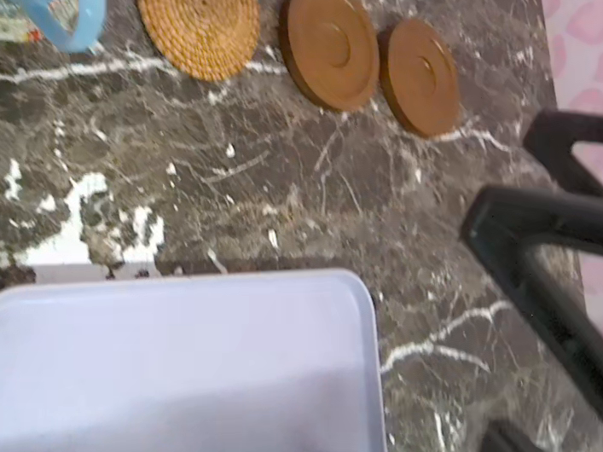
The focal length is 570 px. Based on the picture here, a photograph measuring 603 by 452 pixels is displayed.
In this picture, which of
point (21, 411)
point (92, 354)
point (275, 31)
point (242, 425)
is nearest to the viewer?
point (21, 411)

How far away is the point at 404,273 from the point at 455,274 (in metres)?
0.07

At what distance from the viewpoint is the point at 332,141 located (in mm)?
483

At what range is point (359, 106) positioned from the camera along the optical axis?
494 mm

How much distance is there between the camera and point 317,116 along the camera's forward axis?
474 mm

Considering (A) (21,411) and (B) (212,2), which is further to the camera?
(B) (212,2)

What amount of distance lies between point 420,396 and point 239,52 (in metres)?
0.31

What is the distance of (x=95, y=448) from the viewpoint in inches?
12.83

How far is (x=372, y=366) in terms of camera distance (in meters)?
0.48

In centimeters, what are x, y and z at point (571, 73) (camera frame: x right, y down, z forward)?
(35.9, -20.1, 83.7)

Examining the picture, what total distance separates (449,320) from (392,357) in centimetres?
8.7

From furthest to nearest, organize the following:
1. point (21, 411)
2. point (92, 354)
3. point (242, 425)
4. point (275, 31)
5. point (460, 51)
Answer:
point (460, 51)
point (275, 31)
point (242, 425)
point (92, 354)
point (21, 411)

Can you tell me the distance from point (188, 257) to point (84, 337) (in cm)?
8.3

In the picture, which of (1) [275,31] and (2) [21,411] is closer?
(2) [21,411]

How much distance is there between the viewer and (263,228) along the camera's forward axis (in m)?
0.42

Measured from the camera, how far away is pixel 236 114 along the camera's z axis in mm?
416

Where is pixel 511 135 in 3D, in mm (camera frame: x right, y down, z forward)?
(228, -101, 686)

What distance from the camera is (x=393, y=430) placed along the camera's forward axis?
50.3 cm

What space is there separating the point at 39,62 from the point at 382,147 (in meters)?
0.31

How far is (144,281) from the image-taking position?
1.109 ft

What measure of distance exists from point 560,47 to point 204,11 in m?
0.62

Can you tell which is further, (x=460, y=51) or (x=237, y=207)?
(x=460, y=51)

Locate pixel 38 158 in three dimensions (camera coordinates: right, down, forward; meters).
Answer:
(-0.153, -0.036, 0.311)
